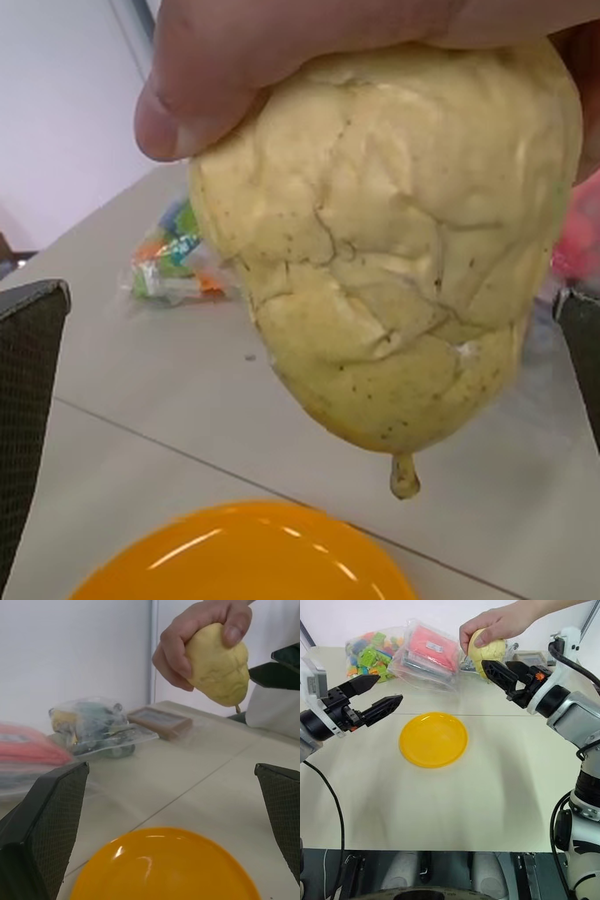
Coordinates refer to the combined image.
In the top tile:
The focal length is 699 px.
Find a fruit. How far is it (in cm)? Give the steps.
Location: (399, 256)
Opposite edges: (269, 355), (577, 91)
Span in pixels = √((577 - 269)² + (355 - 91)²) = 406 px
Physical span ≈ 6.0 cm
Depth = focal length · physical span / span in pixels = 699 · 6.0 / 406 = 10.3 cm
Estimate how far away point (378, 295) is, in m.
0.096
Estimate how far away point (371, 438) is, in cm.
10.7
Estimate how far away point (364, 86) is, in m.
0.096
